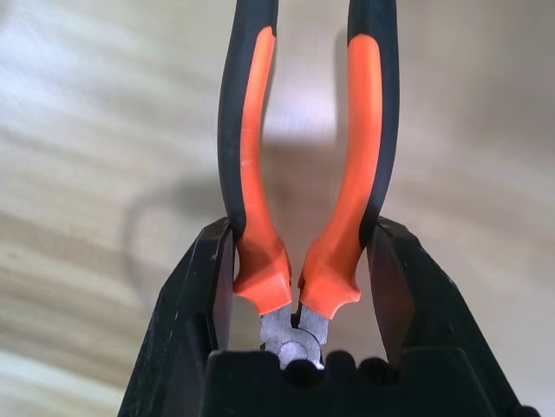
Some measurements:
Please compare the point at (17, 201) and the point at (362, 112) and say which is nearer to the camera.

the point at (362, 112)

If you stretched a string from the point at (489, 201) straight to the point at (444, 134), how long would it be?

3.1 centimetres

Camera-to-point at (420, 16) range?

12.7 centimetres

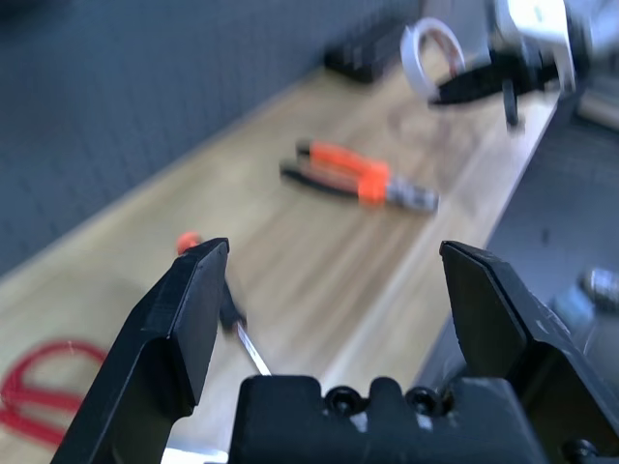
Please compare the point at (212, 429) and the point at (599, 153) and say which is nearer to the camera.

the point at (212, 429)

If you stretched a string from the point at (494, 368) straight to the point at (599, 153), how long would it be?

179.2 centimetres

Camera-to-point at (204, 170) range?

38.0 centimetres

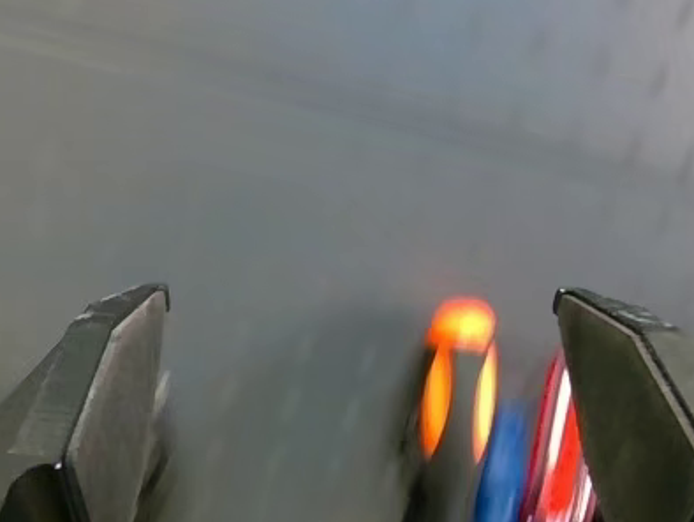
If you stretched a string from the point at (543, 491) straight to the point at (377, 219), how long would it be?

11.1 centimetres

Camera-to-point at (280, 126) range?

22.6 centimetres

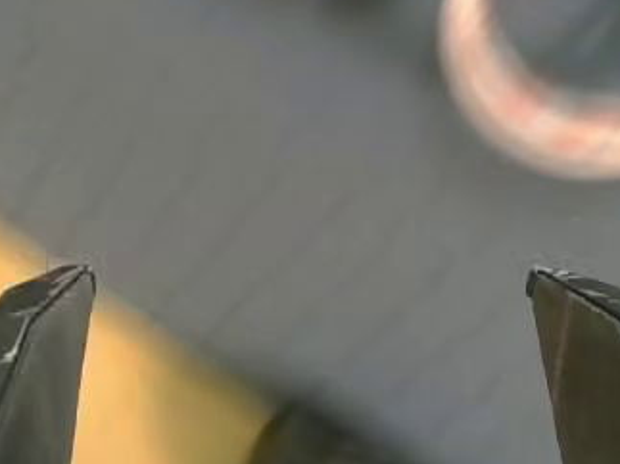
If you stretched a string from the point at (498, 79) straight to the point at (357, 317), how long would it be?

11.9 centimetres

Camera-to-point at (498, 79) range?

21.7 centimetres

